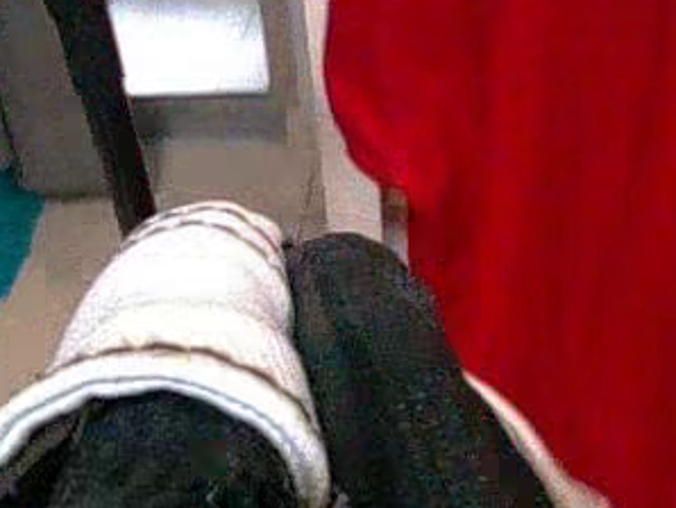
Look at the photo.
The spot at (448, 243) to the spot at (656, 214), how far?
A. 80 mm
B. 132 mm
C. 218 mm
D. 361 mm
B. 132 mm
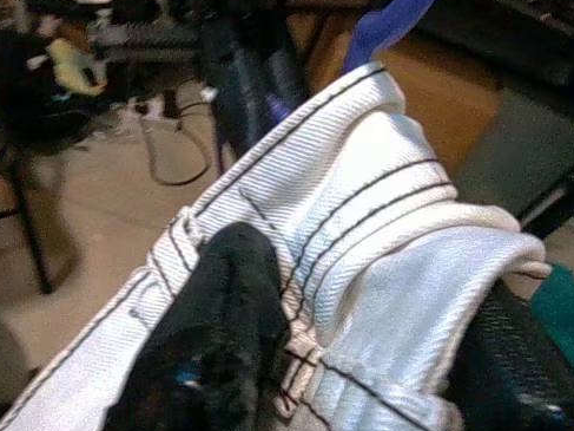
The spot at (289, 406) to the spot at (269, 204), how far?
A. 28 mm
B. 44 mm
B. 44 mm
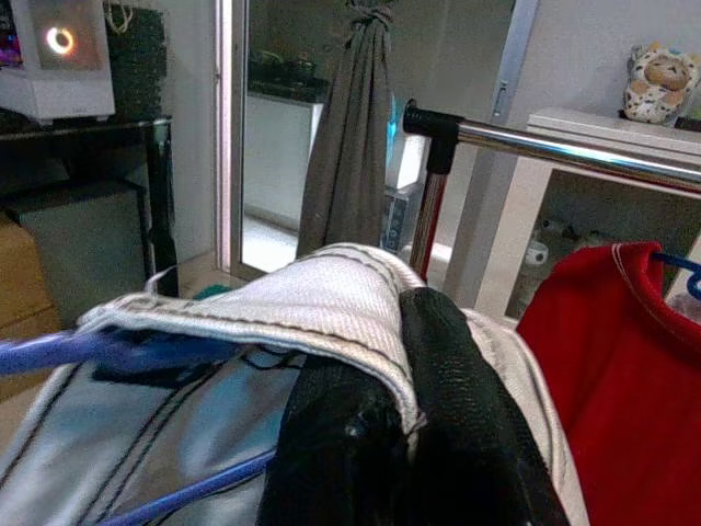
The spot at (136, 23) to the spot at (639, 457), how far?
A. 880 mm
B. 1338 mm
B. 1338 mm
